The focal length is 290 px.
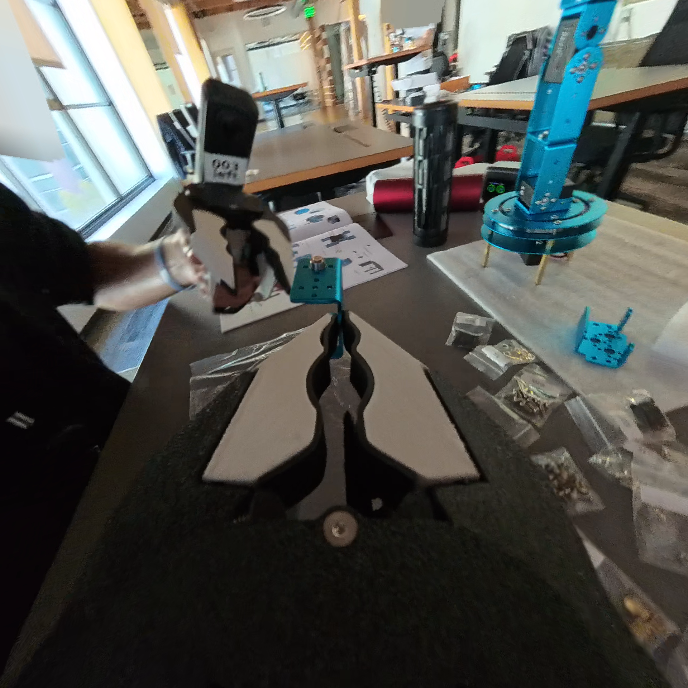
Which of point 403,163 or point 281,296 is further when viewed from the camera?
point 403,163

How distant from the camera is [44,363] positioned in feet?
0.856

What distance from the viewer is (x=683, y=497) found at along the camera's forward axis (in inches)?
6.96

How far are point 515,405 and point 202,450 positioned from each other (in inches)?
9.89

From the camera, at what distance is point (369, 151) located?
107.4 cm

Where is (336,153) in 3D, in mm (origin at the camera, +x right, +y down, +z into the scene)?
(-30, -752, 1142)

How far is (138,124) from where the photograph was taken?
367.2 cm

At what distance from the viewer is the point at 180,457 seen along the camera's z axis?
2.68 inches

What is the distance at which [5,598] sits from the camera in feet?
0.605

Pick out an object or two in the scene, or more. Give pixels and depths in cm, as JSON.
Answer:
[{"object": "black cylinder", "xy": [433, 167], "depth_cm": 39.9}, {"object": "white mat", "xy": [558, 297], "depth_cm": 32.7}, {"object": "dark table", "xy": [409, 297], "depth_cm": 38.0}, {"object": "loose blue bracket", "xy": [603, 342], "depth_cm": 27.1}, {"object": "open booklet", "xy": [335, 242], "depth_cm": 53.1}, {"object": "blue perforated metal bracket", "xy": [316, 283], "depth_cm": 14.8}]

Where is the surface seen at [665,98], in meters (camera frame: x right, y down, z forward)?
(1.314, -1.003, 1.179)

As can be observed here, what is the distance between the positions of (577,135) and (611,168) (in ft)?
5.311

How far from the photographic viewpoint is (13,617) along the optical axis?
18.6 centimetres

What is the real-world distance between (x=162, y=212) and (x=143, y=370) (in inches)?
158.82

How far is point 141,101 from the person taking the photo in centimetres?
355.5

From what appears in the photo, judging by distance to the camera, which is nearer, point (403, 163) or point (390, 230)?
point (390, 230)

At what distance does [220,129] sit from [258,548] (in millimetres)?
309

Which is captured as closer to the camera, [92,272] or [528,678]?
[528,678]
